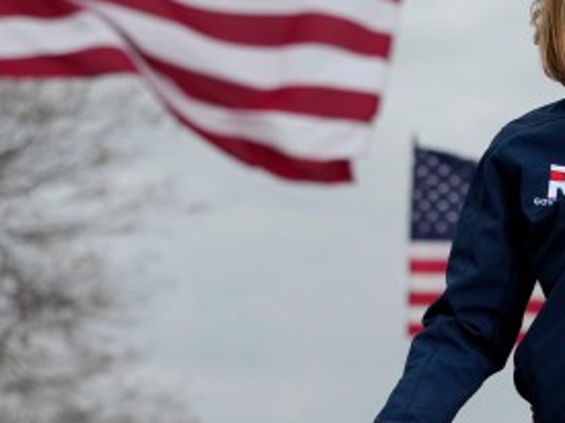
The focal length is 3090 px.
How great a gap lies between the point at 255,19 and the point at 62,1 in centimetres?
67

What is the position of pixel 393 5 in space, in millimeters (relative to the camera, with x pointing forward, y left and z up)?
(10705, -384, 716)

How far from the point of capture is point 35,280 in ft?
112

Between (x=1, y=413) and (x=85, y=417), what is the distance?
101 centimetres

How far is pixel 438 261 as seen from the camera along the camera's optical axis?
18.2m

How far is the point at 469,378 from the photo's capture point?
438 cm

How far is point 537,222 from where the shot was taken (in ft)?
14.3

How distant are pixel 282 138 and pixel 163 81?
0.46 m

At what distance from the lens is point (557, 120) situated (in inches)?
176

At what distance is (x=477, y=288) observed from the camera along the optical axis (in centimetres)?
443

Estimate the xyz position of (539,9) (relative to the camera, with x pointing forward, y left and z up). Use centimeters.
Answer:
(455, -38, 30)

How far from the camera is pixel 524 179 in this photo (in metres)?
4.40

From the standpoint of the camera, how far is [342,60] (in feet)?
34.9

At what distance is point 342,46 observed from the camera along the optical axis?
1066cm

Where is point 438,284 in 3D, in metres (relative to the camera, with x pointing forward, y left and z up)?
(17.92, -0.91, -0.42)
